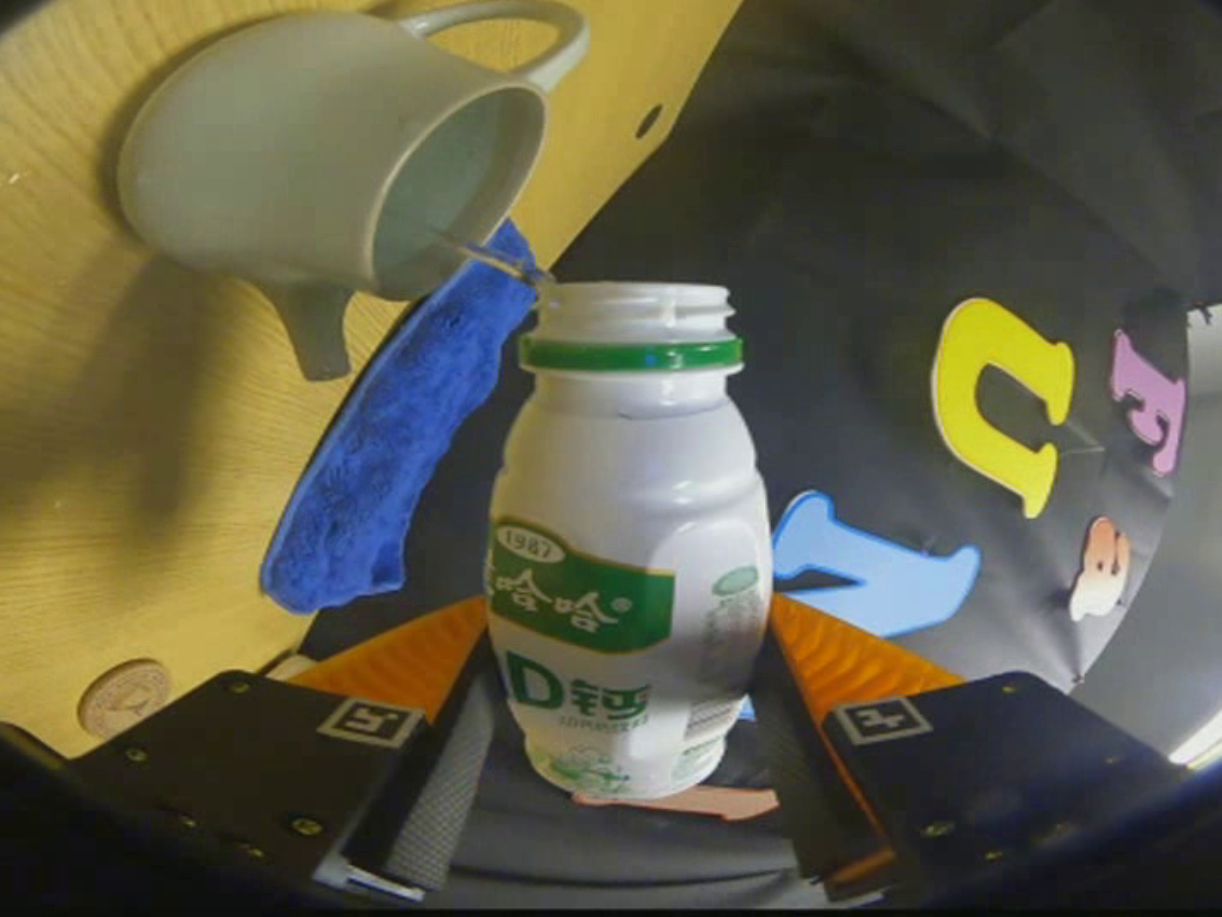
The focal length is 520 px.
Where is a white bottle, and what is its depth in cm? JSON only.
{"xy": [632, 553], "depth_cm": 8.4}
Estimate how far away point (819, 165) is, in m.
0.54
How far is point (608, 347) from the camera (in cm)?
8.3
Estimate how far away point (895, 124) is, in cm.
49.8
